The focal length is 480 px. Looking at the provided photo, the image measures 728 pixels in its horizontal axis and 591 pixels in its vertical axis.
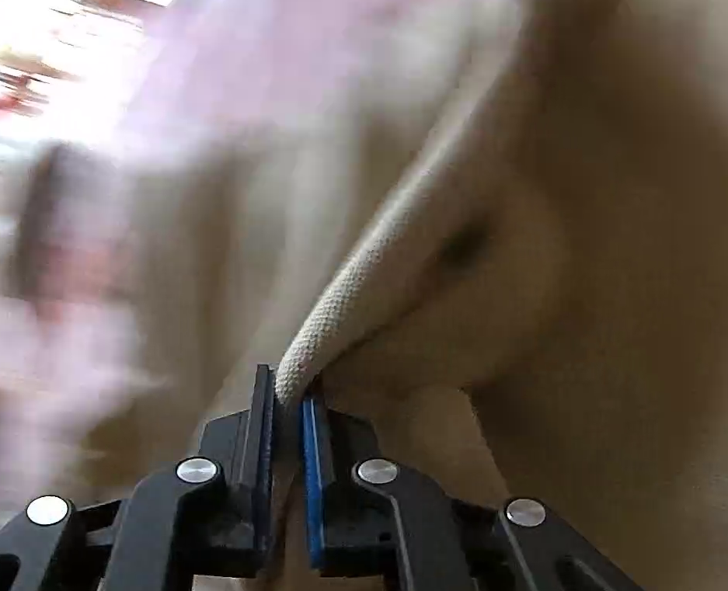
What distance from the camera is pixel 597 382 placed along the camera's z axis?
0.155 meters

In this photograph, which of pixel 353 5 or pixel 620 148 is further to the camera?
pixel 353 5

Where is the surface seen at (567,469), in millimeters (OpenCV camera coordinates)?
(75, 62, 154)

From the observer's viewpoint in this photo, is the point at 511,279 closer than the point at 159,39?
Yes

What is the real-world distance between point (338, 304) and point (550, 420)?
97mm

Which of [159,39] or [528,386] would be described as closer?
[528,386]

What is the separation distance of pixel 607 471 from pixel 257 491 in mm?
127

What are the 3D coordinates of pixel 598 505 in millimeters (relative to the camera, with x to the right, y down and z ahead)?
(85, 74, 143)

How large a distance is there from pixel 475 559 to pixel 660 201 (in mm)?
141

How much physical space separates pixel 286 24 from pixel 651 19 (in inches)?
12.18

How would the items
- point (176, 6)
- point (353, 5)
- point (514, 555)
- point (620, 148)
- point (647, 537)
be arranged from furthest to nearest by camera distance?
1. point (176, 6)
2. point (353, 5)
3. point (620, 148)
4. point (647, 537)
5. point (514, 555)

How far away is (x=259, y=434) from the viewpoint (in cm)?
9.2

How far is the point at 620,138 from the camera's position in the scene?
0.162 m

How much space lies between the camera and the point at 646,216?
152mm

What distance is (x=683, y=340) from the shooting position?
0.137 metres

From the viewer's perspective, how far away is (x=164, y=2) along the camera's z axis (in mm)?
669

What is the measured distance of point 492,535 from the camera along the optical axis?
7.3 cm

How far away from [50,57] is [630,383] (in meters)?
2.488

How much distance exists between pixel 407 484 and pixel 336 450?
0.060 feet

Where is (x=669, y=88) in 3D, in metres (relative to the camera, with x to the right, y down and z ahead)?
(0.124, -0.076, 0.148)

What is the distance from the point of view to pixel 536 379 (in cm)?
16.6

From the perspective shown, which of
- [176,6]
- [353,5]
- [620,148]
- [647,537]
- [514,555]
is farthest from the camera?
[176,6]

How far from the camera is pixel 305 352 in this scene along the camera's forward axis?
0.114m
